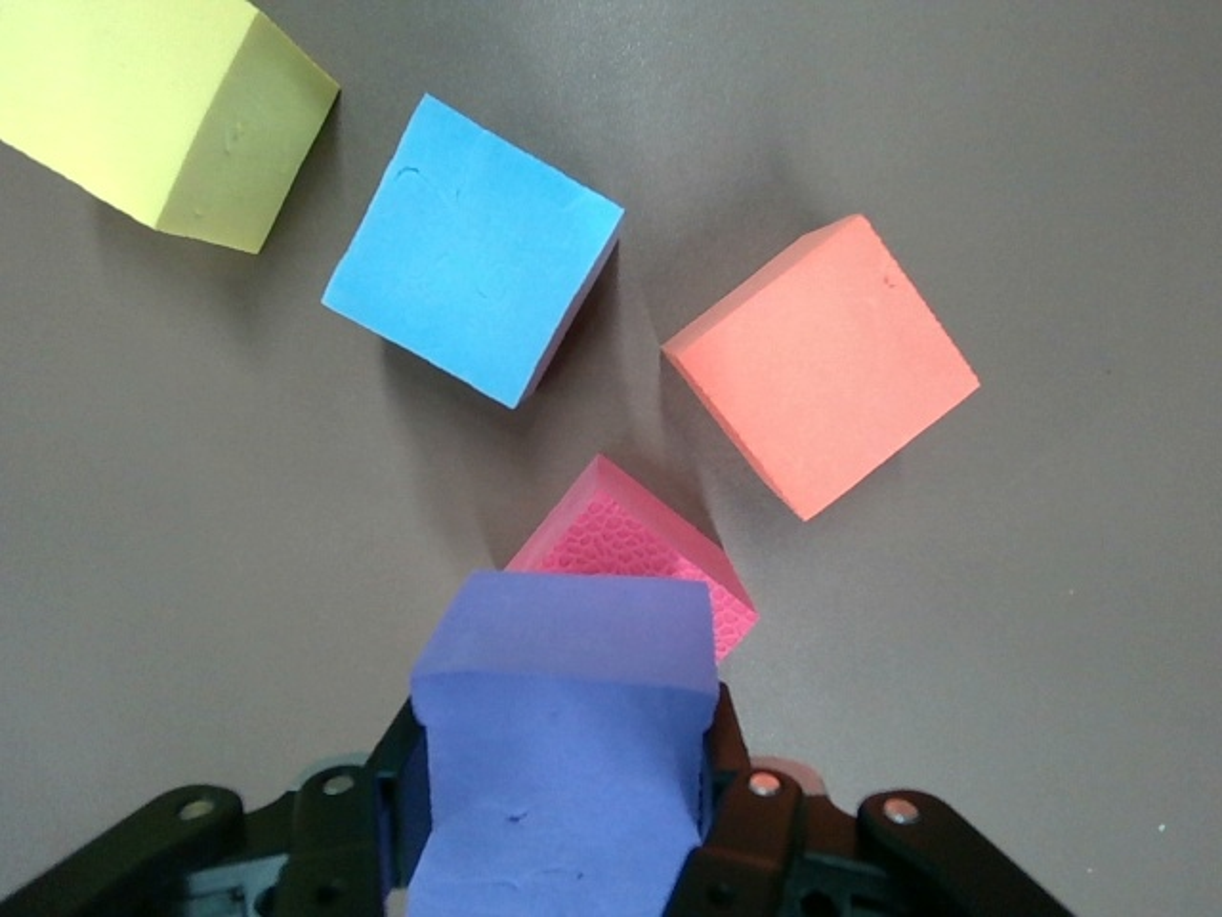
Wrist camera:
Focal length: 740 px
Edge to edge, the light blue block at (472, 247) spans 60mm.
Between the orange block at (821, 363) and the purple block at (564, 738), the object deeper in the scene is the orange block.
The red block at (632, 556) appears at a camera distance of 208mm.
